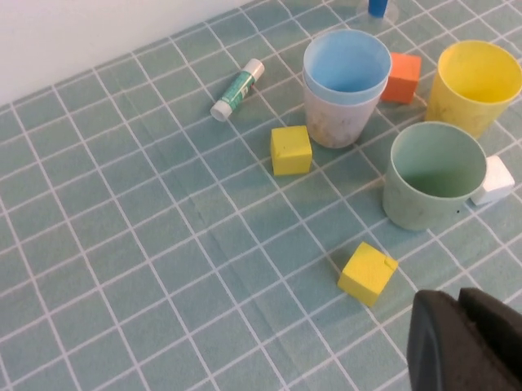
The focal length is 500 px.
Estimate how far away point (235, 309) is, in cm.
43.4
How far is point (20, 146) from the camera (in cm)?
51.9
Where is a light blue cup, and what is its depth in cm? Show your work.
Position in the image: (347, 67)
Edge pixels: (303, 67), (391, 67)
Apparent span = 391 − 303 = 88 px
Real span ≈ 7.7 cm
Depth = focal length × real span ÷ apparent span = 500 × 7.7 ÷ 88 = 43.8 cm
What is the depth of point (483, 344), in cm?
9.0
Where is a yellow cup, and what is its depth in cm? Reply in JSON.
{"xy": [477, 81], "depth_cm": 49.3}
